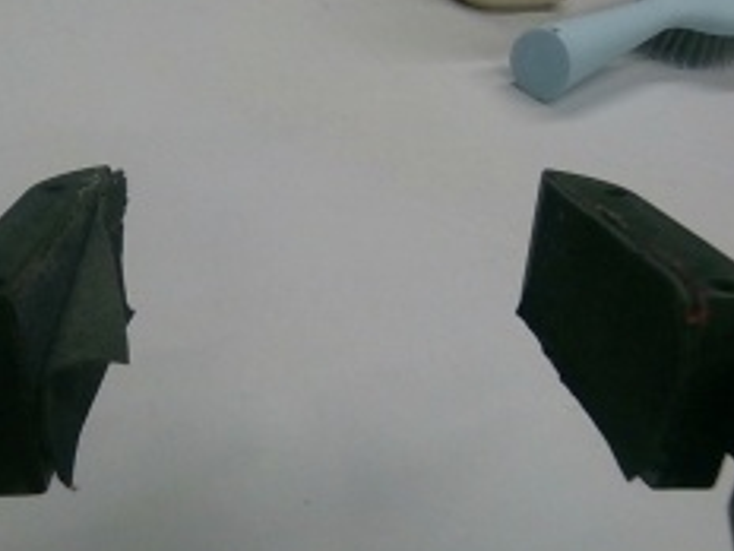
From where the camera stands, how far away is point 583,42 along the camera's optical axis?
0.30 m

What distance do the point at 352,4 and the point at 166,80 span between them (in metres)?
0.13

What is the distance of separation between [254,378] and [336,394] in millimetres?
20

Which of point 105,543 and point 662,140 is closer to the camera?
point 105,543

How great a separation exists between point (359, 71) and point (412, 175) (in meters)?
0.07

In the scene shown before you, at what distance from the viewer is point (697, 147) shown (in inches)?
12.20

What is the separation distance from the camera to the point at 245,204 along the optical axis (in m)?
0.20

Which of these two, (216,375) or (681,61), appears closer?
(216,375)

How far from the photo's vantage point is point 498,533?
0.15m

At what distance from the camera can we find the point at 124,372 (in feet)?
0.49

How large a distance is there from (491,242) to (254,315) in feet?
0.28

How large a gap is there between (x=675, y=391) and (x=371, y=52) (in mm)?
248

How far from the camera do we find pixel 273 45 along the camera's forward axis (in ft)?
0.94

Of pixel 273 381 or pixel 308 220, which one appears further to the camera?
pixel 308 220

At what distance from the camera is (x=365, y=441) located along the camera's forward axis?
0.505 ft

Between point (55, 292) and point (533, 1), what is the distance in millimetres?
353

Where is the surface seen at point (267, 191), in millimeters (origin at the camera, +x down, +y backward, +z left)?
(-26, -210, 31)

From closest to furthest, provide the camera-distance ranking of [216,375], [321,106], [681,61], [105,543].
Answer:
1. [105,543]
2. [216,375]
3. [321,106]
4. [681,61]

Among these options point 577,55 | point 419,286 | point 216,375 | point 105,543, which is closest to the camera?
point 105,543

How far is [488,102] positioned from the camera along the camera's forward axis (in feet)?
0.96

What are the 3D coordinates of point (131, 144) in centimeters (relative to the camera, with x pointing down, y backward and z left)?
(-4.2, -21.1, 7.5)

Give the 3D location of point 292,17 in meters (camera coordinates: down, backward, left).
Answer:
(-0.119, -0.311, 0.035)

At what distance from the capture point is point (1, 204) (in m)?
0.18
